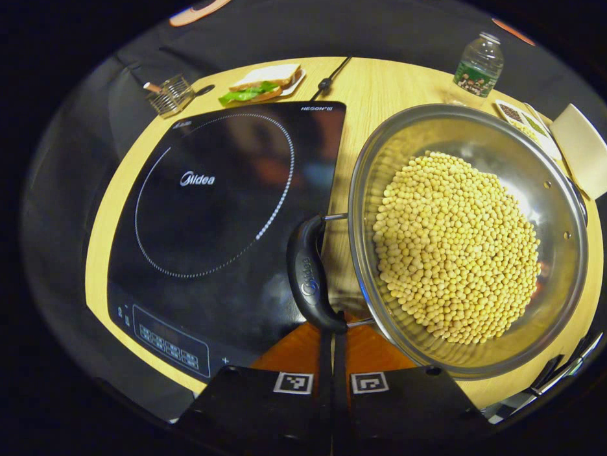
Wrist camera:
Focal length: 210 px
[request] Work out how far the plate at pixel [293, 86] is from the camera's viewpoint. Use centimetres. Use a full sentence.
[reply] The range from the camera to the plate at pixel [293, 86] is 25.0 cm.
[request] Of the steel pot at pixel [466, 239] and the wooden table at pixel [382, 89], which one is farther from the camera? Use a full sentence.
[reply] Looking at the wooden table at pixel [382, 89] and the steel pot at pixel [466, 239], the one further back is the wooden table.
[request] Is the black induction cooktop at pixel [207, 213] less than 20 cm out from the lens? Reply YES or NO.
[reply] YES
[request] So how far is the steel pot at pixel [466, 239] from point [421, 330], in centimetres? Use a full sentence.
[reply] The direct distance between the steel pot at pixel [466, 239] and point [421, 330] works out to 10.0 cm.
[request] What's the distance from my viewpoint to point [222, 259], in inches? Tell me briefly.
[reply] The distance from the camera to point [222, 259] is 5.7 in.
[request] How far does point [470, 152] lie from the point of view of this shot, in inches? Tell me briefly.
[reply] The depth of point [470, 152] is 6.0 in.
